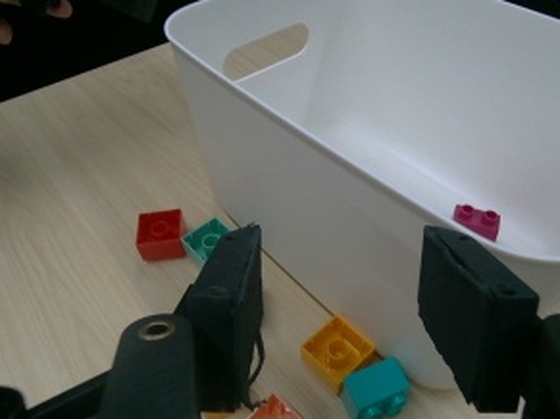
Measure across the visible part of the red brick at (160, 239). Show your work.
Physical span: about 3.7 cm
Endpoints: (159, 212), (162, 260)
Apparent span = sqrt((162 - 159)^2 + (260 - 212)^2) = 48 px
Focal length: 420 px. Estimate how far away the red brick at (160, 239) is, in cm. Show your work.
Depth = focal length * physical span / apparent span = 420 * 3.7 / 48 = 32.4 cm
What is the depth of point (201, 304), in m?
0.070
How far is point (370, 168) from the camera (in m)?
0.373
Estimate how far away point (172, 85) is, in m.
0.473
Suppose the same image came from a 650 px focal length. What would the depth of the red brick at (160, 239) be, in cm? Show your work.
Depth = focal length * physical span / apparent span = 650 * 3.7 / 48 = 50.1 cm
